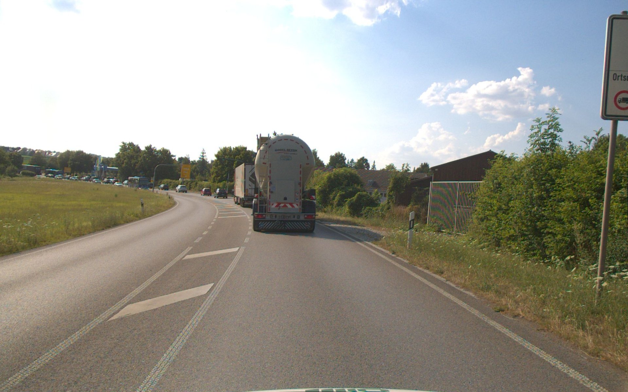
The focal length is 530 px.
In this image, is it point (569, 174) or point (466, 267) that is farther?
point (569, 174)

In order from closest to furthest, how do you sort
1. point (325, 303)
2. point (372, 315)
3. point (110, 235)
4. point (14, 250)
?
point (372, 315)
point (325, 303)
point (14, 250)
point (110, 235)

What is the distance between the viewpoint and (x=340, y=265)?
38.1 feet

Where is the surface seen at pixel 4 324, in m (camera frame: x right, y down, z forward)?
(-3.63, 1.46, 6.10)

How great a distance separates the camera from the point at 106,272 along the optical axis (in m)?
10.2

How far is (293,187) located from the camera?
2072 centimetres

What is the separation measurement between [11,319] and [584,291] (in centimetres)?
735

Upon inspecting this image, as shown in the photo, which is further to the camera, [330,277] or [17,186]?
[17,186]

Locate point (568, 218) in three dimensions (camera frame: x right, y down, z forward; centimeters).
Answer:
(567, 55, 1201)

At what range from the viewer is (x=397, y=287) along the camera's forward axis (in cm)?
891

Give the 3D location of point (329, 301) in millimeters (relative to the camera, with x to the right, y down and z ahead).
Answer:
(147, 1487, 7550)

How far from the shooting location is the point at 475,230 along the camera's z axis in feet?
55.8

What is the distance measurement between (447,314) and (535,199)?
24.6 feet

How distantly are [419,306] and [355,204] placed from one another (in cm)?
2818

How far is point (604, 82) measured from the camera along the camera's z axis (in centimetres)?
665

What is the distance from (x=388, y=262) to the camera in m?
12.1

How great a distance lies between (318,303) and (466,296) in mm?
2379

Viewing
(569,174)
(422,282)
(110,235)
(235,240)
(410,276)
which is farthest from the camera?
(110,235)

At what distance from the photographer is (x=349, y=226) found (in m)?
26.4

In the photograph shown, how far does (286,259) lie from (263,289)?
4.17 meters

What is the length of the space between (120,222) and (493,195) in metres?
17.6

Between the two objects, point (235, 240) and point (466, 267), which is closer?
point (466, 267)

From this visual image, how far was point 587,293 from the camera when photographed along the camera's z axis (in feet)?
24.1
